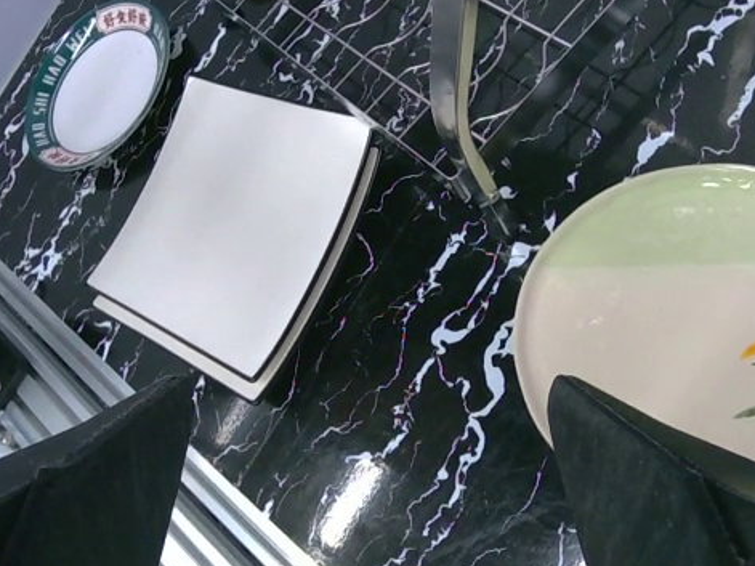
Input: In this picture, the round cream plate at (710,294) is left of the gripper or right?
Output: Right
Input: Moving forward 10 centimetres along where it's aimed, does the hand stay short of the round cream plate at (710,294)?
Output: Yes
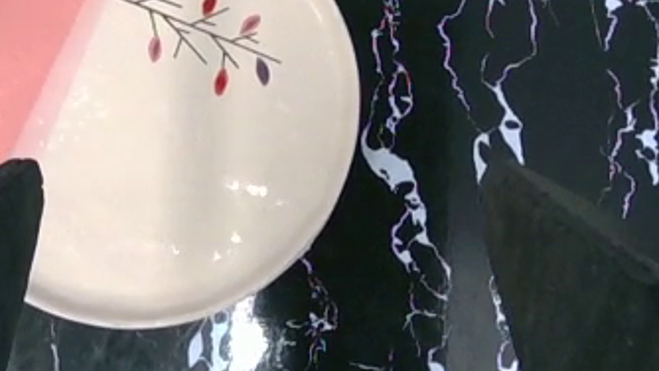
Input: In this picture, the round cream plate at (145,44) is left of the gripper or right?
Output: Left
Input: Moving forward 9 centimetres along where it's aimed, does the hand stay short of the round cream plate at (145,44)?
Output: Yes
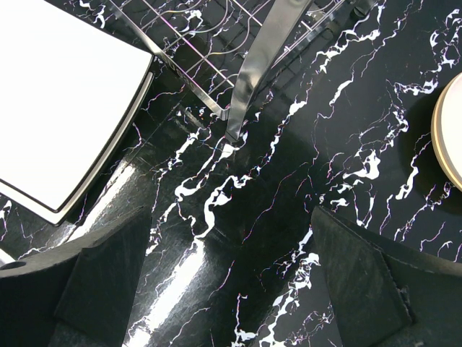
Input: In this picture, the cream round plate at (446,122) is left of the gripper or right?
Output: Right
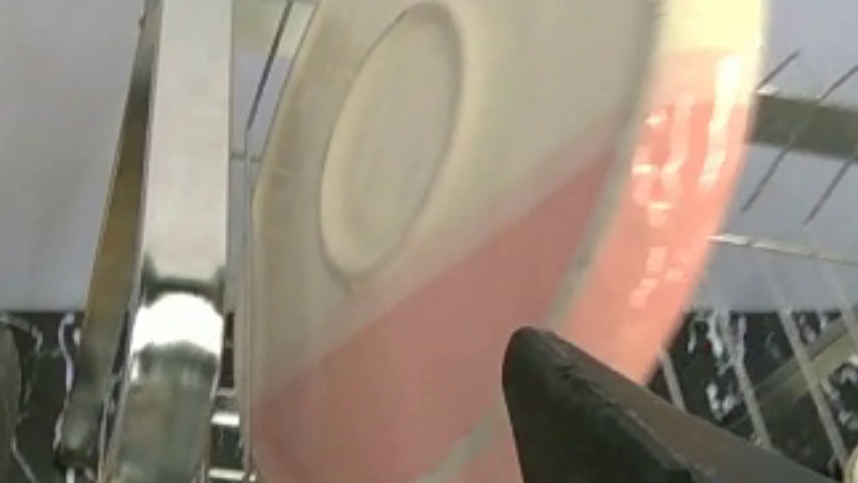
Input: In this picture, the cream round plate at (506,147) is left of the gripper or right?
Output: Right
